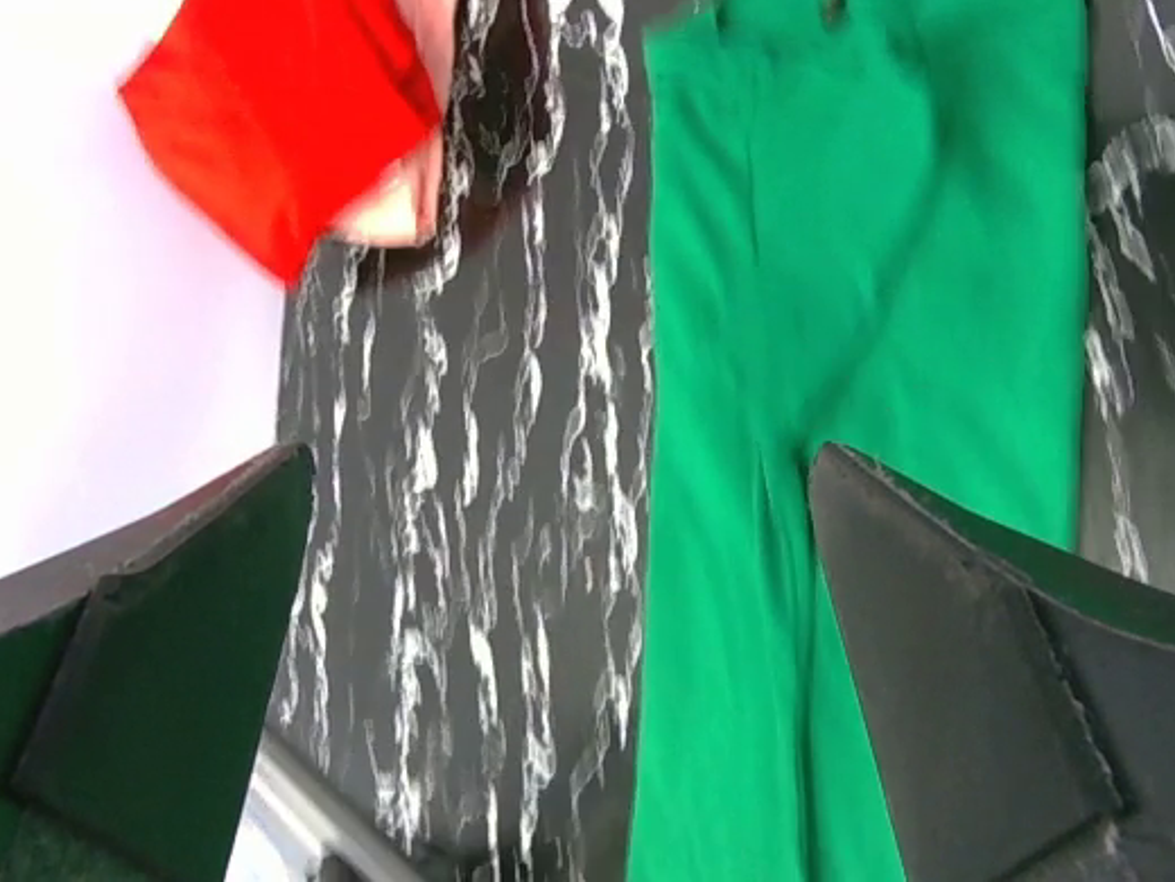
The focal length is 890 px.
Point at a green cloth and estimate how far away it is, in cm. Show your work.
Pixel: (868, 258)
Edges: (658, 377), (1080, 386)
Apparent size = √((1080 - 658)² + (386 - 377)²) = 422 px
True size ≈ 20.0 cm
Distance from the camera = focal length × true size / apparent size = 890 × 20.0 / 422 = 42.2 cm
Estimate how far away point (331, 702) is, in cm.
73.4
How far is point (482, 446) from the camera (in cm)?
59.4
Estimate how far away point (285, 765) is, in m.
0.793
